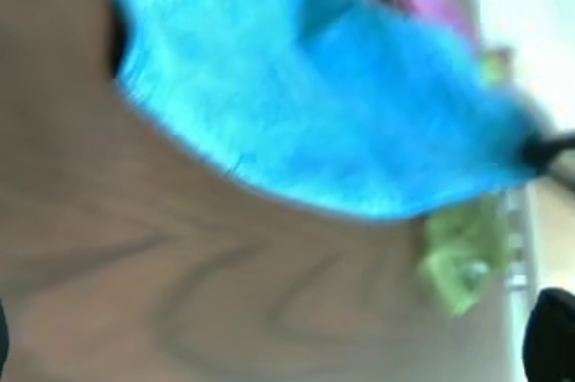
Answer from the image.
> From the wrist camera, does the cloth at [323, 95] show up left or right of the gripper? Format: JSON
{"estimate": "right"}
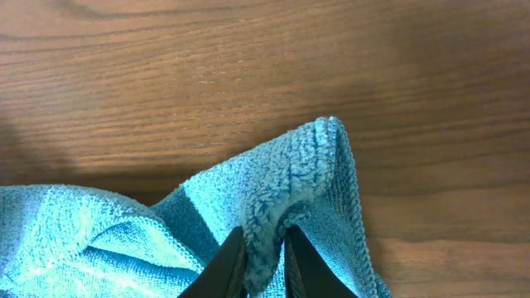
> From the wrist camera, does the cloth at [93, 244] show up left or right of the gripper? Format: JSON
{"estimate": "left"}
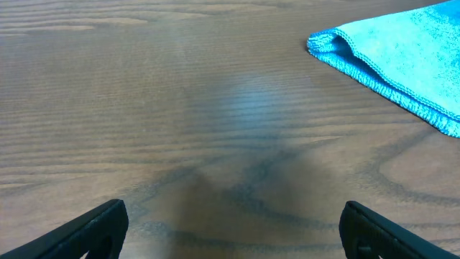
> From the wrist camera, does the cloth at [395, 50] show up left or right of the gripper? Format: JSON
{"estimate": "right"}
